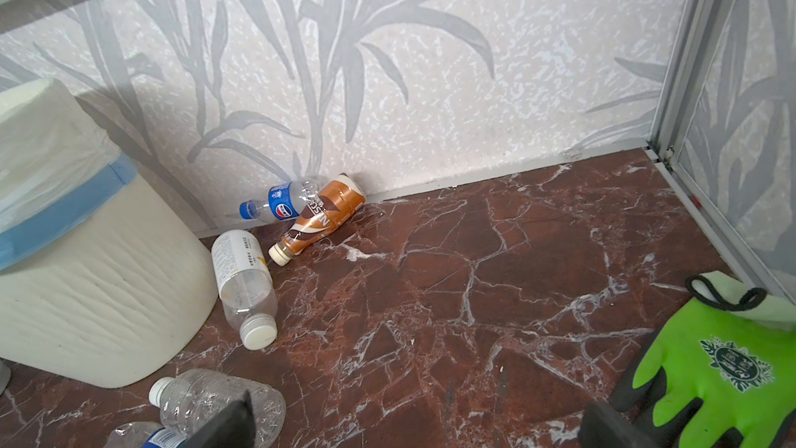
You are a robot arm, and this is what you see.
Prompt: Does `assert z(the green glove) <= z(the labelled bottle seen at (243, 278))` pass, with z the distance along the camera's optical axis?
Response: yes

Prompt: If the white-labelled bottle seen at (138, 446) tows the green glove behind it, which way is the pair heading in the image, right or left?
Response: left

Prompt: If someone at the camera is told to take the rightmost of the two, which do they pick, the green glove or the labelled bottle seen at (243, 278)?
Response: the green glove

Prompt: Is nudging the labelled bottle seen at (243, 278) to the right in the camera frame the way to close the gap between it and the gripper?
Response: yes

Prompt: Sweeping a ruler's edge bottom-to-top across the picture, which object does it meet first, the green glove or the labelled bottle seen at (243, 278)?
Response: the green glove

Prompt: If the white-labelled bottle seen at (138, 446) is the target, is a leftward correction in the camera view the wrong move?
Response: no

